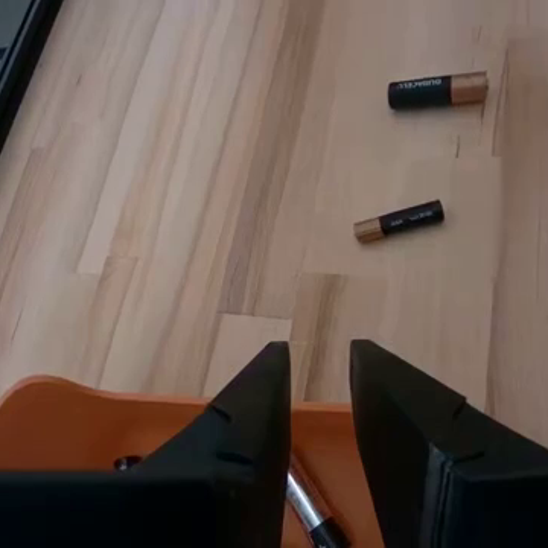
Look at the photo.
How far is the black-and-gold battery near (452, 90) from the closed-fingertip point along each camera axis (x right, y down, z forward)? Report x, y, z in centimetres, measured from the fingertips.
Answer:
(8.4, -11.4, 13.9)
